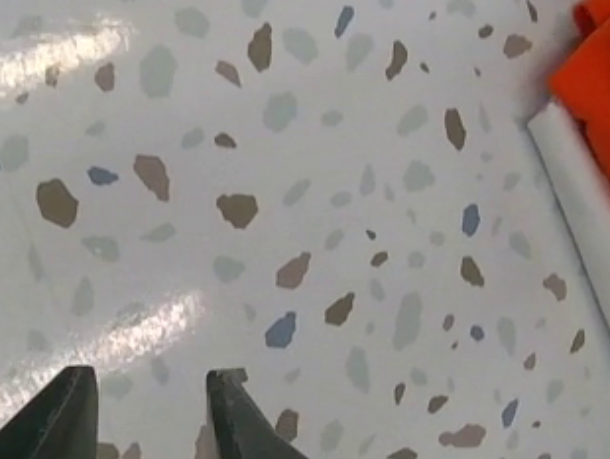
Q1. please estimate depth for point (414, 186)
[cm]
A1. 37.5 cm

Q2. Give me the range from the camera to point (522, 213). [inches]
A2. 16.5 in

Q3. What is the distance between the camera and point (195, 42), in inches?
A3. 12.2 in

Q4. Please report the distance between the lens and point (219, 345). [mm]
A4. 316 mm

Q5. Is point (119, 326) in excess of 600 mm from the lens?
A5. no

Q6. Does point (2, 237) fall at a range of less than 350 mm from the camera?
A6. yes

